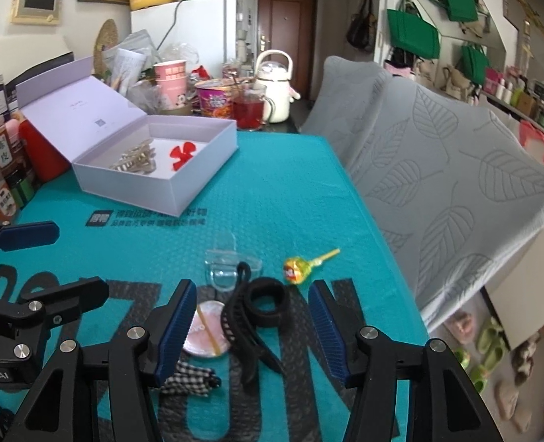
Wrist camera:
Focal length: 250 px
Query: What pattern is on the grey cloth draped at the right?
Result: It has a pattern of outlined leaves.
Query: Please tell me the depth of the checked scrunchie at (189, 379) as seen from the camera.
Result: 14.3 centimetres
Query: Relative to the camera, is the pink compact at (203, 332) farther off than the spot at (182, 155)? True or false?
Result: false
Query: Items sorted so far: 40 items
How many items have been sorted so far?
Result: So far, 40 items have been sorted.
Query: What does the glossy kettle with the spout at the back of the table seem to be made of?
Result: It looks like it has a smooth metal or enamel body.
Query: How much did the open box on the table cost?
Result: The photo can't tell.
